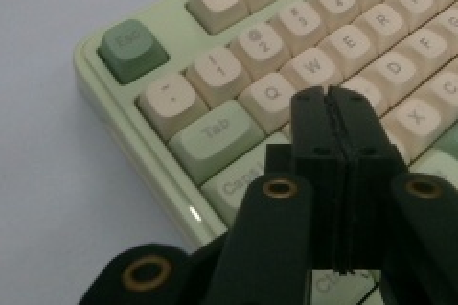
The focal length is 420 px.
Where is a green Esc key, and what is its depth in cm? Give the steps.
Position in the image: (131, 50)
Opposite edges: (115, 27), (145, 72)
Size in pixels = √((145 − 115)² + (72 − 27)²) = 54 px
Real size ≈ 1.8 cm
Depth = focal length × real size ÷ size in pixels = 420 × 1.8 ÷ 54 = 14.0 cm
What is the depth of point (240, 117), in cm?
13.7
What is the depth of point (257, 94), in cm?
14.2
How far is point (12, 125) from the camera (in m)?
0.167
